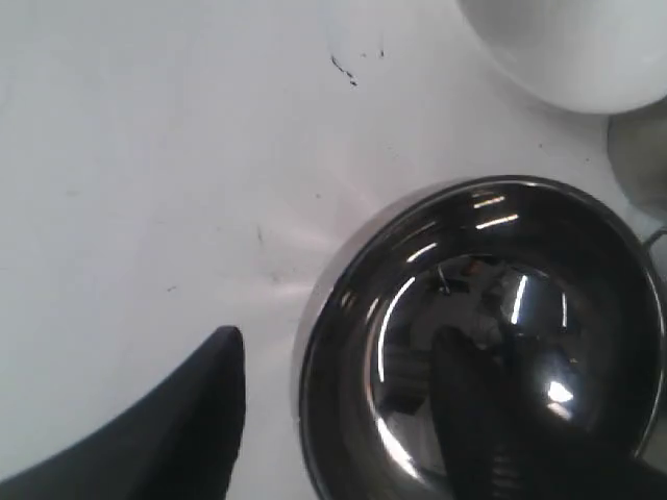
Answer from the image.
I'm checking: point (334, 68) further than 5 inches from the camera?
A. Yes B. No
A
Need depth of point (275, 210) from the camera.
A. 15 inches B. 2 inches C. 7 inches D. 4 inches
C
Give me the depth of point (329, 57).
A. 8 inches B. 12 inches C. 18 inches D. 5 inches
A
Camera distance of point (134, 174)?
A. 7 inches B. 72 inches C. 33 inches D. 15 inches
A
Camera-to-point (221, 110) range?
A. 7 inches B. 11 inches C. 5 inches
A
Given 3 inches, is point (172, 19) nearer the camera than that?
A. Yes B. No
B
is the camera less than 3 inches away from point (148, 264)
A. Yes B. No
B
